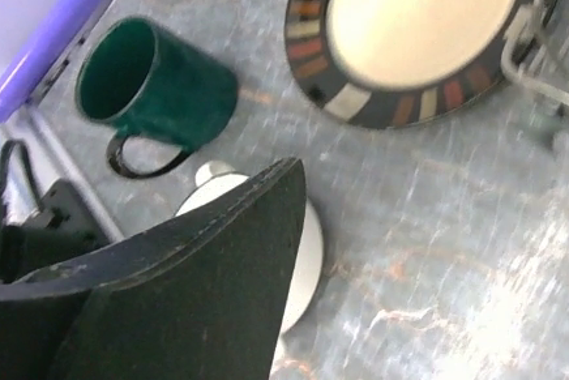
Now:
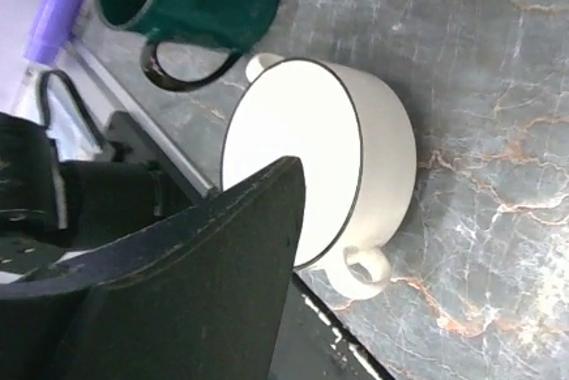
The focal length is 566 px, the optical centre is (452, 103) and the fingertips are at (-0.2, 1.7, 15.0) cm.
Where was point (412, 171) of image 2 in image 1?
[317, 274]
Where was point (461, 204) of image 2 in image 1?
[350, 306]
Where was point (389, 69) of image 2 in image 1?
[313, 188]
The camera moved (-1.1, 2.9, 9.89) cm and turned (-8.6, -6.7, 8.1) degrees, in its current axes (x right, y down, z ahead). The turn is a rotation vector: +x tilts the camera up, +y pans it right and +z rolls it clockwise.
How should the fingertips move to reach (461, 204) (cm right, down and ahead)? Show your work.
Same point in image 1: (350, 306)
Lens distortion: small
Without the rotation = (350, 306) rotated by (8.6, 6.7, -8.1) degrees = (442, 220)
Disparity in x = 442 − 461 = -19 px
Pixels from centre = 442 − 452 = -10 px
Depth = (focal length × move right − pixels from centre × move ahead) ÷ disparity = (566 × (-1.1) − (-10) × 9.89) ÷ (-19) = (-622.6 − (-98.9)) ÷ (-19) = -523.7 ÷ (-19) = 27.6 cm
Right of the camera = (x − centre x) × depth ÷ focal length = (461 − 452) × 27.6 ÷ 566 = 0.4 cm
Down from the camera = (y − centre y) × depth ÷ focal length = (204 − 103) × 27.6 ÷ 566 = 4.9 cm
Offset = (right, down, depth) − fingertips = (0.4, 4.9, 27.6) − (-0.2, 1.7, 15.0) = (0.6, 3.2, 12.6) cm
Between the fingers? no
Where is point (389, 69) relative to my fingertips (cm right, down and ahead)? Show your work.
Same point in image 1: (313, 188)
Lens distortion: small
Without the rotation = (313, 188) rotated by (8.6, 6.7, -8.1) degrees = (390, 115)
Disparity in y = 115 − 69 = 46 px
Pixels from centre = 115 − 103 = 12 px
Depth = (focal length × move down − pixels from centre × move ahead) ÷ disparity = (566 × 2.9 − 12 × 9.89) ÷ 46 = (1641.4 − 118.68) ÷ 46 = 1522.72 ÷ 46 = 33.1 cm
Right of the camera = (x − centre x) × depth ÷ focal length = (389 − 452) × 33.1 ÷ 566 = -3.7 cm
Down from the camera = (y − centre y) × depth ÷ focal length = (69 − 103) × 33.1 ÷ 566 = -2.0 cm
Offset = (right, down, depth) − fingertips = (-3.7, -2.0, 33.1) − (-0.2, 1.7, 15.0) = (-3.5, -3.7, 18.1) cm
Between the fingers? no
